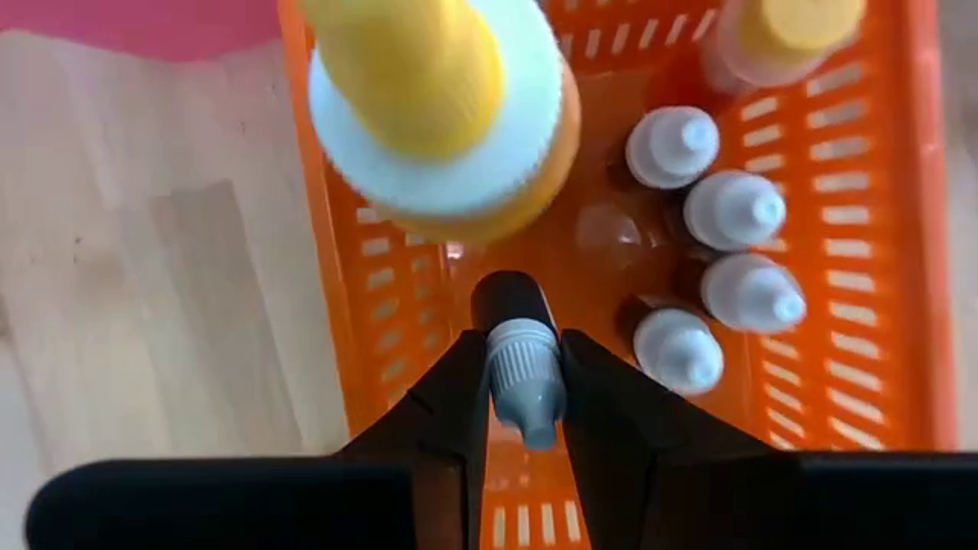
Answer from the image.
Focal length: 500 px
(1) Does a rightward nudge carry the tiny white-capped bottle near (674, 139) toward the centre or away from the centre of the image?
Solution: away from the centre
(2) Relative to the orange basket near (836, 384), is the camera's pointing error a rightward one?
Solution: no
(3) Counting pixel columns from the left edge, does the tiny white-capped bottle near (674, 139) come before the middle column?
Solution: no
